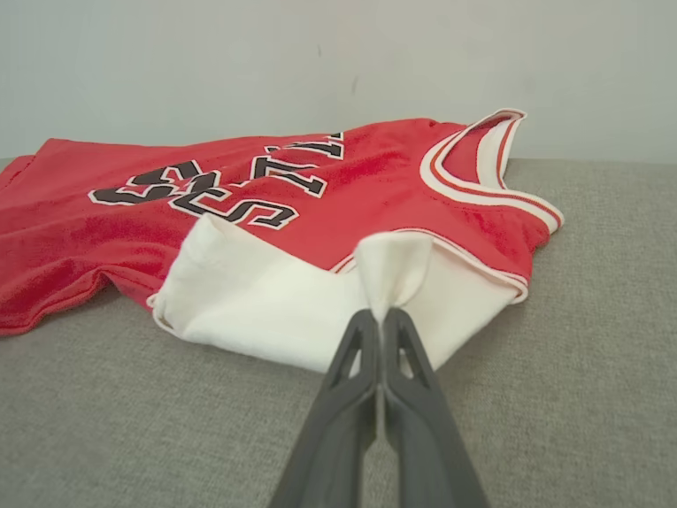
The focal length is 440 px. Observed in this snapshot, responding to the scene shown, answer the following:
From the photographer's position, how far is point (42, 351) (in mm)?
208

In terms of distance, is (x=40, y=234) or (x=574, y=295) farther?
(x=40, y=234)

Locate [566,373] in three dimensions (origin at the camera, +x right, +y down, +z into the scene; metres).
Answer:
(0.081, 0.042, 0.145)

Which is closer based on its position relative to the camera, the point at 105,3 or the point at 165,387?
the point at 165,387

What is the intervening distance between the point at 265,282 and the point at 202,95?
47.0cm

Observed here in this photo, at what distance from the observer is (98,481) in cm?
15.3

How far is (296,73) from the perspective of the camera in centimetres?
49.2

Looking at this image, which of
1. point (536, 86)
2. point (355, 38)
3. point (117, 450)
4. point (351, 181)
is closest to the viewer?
point (117, 450)

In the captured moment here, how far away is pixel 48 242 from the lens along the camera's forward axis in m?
0.232

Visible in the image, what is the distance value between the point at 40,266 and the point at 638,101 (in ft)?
1.525

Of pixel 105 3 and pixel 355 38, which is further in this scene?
pixel 105 3

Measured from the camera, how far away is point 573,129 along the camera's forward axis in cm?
41.0

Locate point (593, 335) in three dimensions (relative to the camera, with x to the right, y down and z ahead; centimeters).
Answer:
(9.7, 3.1, 15.5)

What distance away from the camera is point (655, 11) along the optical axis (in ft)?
1.080

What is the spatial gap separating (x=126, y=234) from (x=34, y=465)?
11.3 centimetres

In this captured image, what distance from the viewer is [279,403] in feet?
0.524

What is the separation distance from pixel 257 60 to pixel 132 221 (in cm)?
32.9

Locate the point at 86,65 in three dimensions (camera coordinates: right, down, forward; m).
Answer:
(-0.318, -0.240, 0.599)

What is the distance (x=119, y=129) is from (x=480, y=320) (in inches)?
25.18

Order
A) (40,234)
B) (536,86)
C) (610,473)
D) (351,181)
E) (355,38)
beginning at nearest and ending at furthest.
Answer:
(610,473), (40,234), (351,181), (536,86), (355,38)

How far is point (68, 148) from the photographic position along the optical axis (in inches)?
15.90

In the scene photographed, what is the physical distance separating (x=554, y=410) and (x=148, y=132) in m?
0.635

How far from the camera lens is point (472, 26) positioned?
394 mm
